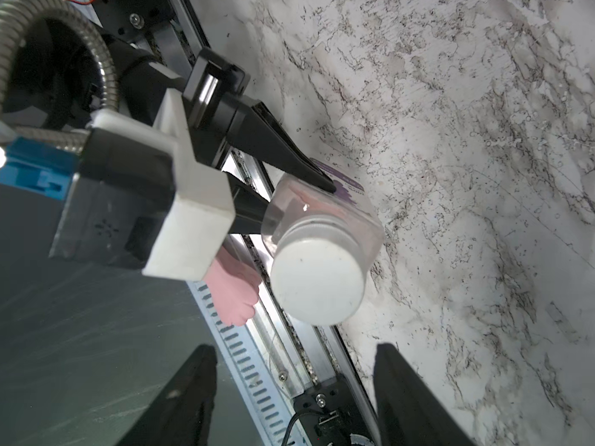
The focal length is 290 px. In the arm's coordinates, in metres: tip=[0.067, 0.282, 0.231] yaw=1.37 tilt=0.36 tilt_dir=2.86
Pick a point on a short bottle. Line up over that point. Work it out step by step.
Short bottle: pixel (322, 231)
Spot straight below the gripper: (299, 313)
Offset right in the picture ≈ 0.010 m
Offset up in the picture ≈ 0.036 m
Picture right, in the arm's axes = (cos(yaw), sin(yaw)) = (cos(1.37), sin(1.37)) = (0.199, 0.980)
Picture up, in the arm's axes = (-sin(yaw), cos(yaw)) = (-0.980, 0.199)
Move = offset right × picture right + offset up × picture up = 0.010 × (0.199, 0.980) + 0.036 × (-0.980, 0.199) = (-0.033, 0.017) m
New position = tip + move = (0.067, 0.282) + (-0.033, 0.017) = (0.034, 0.299) m
Distance to move = √((-0.033)² + 0.017²) = 0.037 m
Already lined up (within 0.02 m)? 0.037 ≥ 0.02, so no
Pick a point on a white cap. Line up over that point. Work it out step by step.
White cap: pixel (316, 273)
Spot straight below the gripper: (299, 313)
Offset right in the picture ≈ 0.007 m
Offset up in the picture ≈ 0.019 m
Picture right, in the arm's axes = (cos(yaw), sin(yaw)) = (cos(1.37), sin(1.37)) = (0.199, 0.980)
Picture up, in the arm's axes = (-sin(yaw), cos(yaw)) = (-0.980, 0.199)
Move = offset right × picture right + offset up × picture up = 0.007 × (0.199, 0.980) + 0.019 × (-0.980, 0.199) = (-0.017, 0.011) m
New position = tip + move = (0.067, 0.282) + (-0.017, 0.011) = (0.050, 0.293) m
Distance to move = √((-0.017)² + 0.011²) = 0.02025 m
Already lined up (within 0.02 m)? 0.02025 ≥ 0.02, so no
